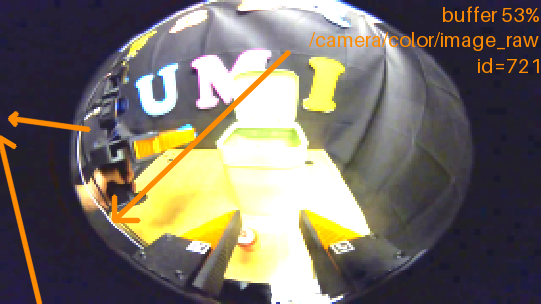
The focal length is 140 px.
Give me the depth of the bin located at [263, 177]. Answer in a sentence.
The bin located at [263, 177] sits about 29.3 centimeters away.

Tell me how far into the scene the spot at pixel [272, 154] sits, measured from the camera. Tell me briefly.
About 25.6 centimeters.

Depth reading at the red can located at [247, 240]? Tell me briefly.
Depth: 22.6 centimeters.

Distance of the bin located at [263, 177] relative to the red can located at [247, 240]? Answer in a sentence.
I get 16.1 centimeters.

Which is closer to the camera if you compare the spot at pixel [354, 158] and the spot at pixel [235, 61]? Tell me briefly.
the spot at pixel [235, 61]

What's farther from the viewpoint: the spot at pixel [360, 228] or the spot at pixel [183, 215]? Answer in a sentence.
The farther one is the spot at pixel [183, 215].

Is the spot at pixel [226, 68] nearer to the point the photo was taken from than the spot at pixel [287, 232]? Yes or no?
No.

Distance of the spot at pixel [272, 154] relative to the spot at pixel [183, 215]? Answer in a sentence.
My estimate is 42.2 centimeters.

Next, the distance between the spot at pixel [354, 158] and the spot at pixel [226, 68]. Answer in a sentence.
They're about 85.2 centimeters apart.

